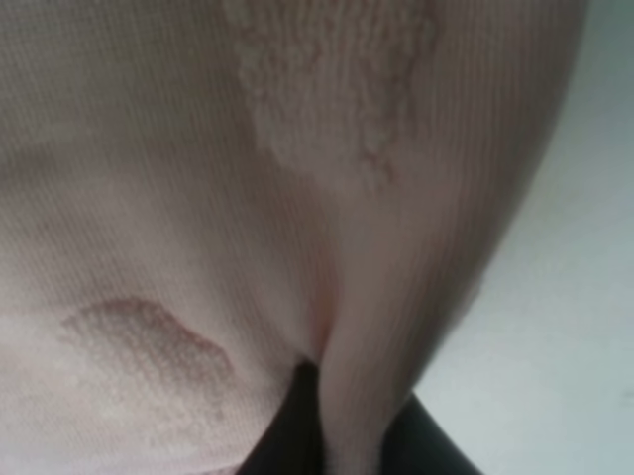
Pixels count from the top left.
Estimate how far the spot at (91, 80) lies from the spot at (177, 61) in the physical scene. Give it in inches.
0.5 inches
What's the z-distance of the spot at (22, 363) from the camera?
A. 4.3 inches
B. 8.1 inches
A.
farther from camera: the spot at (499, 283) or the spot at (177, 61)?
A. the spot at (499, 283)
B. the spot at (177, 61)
A.
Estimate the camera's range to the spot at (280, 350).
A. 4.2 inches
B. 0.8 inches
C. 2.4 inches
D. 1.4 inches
A.
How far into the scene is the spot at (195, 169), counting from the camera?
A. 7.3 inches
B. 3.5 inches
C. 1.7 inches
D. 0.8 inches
B.
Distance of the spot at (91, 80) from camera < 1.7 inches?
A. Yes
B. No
B.
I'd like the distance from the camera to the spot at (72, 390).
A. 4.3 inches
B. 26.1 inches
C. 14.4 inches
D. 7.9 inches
A.
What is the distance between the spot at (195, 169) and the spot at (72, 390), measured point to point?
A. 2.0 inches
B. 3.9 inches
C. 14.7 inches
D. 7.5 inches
A.
